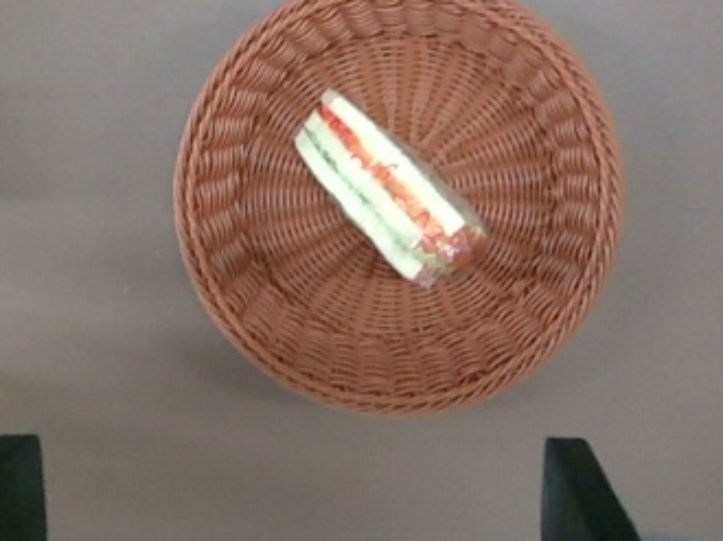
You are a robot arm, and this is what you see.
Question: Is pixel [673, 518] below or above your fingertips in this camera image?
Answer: below

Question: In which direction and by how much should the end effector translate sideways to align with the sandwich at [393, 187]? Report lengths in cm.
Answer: right by 3.2 cm

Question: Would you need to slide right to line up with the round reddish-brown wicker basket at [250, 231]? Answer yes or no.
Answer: no

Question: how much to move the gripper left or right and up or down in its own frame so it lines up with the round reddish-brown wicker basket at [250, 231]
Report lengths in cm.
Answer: left by 6.4 cm / down by 5.7 cm

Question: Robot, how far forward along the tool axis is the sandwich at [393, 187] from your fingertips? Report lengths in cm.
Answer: ~34.7 cm

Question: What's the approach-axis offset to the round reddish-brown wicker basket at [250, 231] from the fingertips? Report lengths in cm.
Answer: ~43.2 cm

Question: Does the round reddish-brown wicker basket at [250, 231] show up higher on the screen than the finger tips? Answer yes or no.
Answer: yes

